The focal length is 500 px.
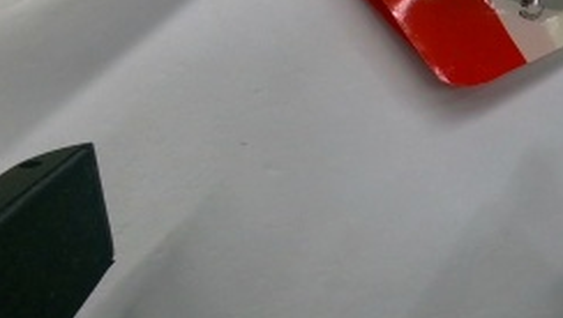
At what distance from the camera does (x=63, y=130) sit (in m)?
0.132

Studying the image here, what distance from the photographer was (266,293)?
0.352 feet

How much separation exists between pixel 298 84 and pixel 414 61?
30mm

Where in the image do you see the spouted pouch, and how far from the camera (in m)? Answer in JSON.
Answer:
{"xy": [474, 3], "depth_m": 0.117}

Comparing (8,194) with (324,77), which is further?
(324,77)

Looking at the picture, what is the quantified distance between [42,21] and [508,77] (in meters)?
0.129

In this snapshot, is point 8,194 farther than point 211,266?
No

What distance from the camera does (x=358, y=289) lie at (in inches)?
4.14

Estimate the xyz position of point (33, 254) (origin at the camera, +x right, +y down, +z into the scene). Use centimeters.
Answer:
(-3.4, 1.3, 7.2)

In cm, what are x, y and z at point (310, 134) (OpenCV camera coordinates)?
(0.7, -0.6, 12.2)

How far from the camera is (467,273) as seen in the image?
0.339ft

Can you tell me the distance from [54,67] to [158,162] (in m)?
0.044

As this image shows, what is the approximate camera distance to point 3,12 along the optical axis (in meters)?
0.152

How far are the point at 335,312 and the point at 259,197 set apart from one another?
0.031 m

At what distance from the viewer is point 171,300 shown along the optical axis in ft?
0.359

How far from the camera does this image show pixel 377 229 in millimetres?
110

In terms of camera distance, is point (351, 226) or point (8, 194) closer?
point (8, 194)

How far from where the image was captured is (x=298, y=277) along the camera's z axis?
108 mm
